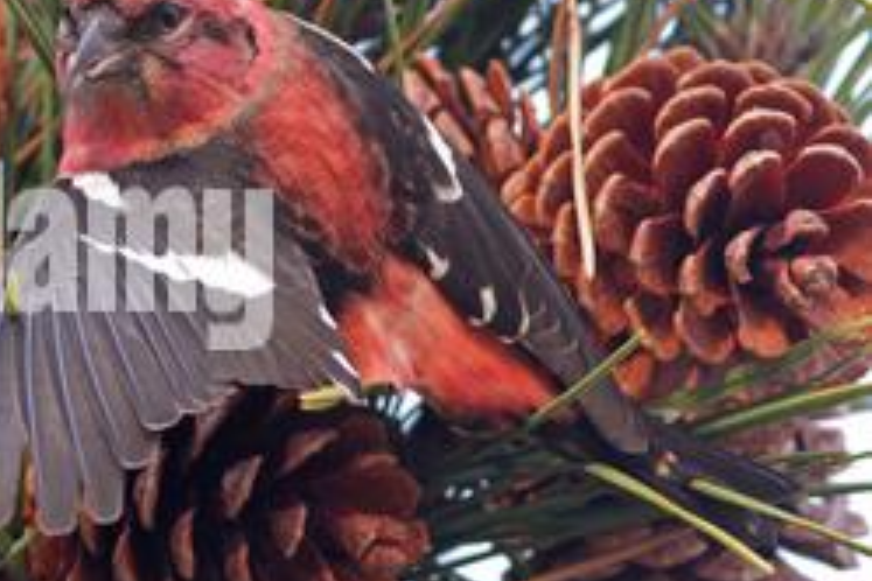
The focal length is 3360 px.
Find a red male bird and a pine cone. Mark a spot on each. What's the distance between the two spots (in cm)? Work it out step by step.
Red male bird: at (327, 267), depth ≈ 55.3 cm
Pine cone: at (239, 544), depth ≈ 51.5 cm
Offset in the image plane ≈ 4.6 cm
Depth offset = 55.3 − 51.5 = 3.8 cm
Total distance = √(offset in the image plane² + depth offset²) = √(4.6² + 3.8²) = 6.0 cm
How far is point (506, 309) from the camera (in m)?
0.546
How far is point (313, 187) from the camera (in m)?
0.555
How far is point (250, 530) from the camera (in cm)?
51.9
